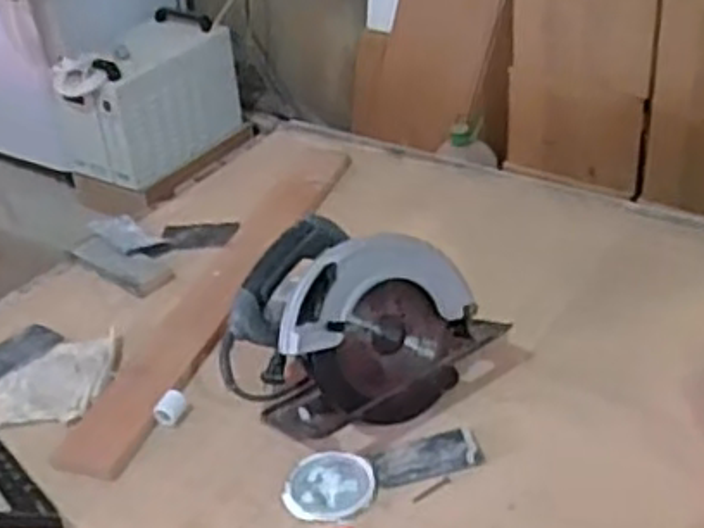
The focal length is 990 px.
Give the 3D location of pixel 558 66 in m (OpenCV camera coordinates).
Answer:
(0.424, -0.407, 2.027)

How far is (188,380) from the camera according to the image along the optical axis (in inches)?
46.53

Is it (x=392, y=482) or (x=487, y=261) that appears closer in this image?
(x=392, y=482)

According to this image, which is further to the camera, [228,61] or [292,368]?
[228,61]

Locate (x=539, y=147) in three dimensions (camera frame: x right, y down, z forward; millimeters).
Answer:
(413, -257, 2173)

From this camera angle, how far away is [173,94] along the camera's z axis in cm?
252.4

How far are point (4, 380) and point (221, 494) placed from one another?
0.339m

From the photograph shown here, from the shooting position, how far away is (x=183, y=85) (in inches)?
99.82

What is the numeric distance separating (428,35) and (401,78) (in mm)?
145

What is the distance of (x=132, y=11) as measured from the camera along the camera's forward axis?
2656 millimetres

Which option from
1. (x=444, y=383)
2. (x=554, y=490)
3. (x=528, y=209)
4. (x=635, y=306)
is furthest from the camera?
(x=528, y=209)

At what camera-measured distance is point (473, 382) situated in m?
1.119

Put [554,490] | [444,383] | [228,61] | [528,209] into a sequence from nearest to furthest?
[554,490]
[444,383]
[528,209]
[228,61]

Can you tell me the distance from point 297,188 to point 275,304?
44.6 centimetres

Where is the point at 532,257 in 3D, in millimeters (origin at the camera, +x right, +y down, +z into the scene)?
(244, -8, 1336)

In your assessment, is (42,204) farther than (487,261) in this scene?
Yes

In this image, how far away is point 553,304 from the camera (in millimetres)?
1239

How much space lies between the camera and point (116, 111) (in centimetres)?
240.5

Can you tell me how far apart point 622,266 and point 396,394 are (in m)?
0.399

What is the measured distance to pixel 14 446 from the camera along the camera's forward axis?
1.109 m

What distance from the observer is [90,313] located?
4.252 feet

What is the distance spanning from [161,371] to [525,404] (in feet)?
1.405

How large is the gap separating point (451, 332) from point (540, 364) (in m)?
0.121
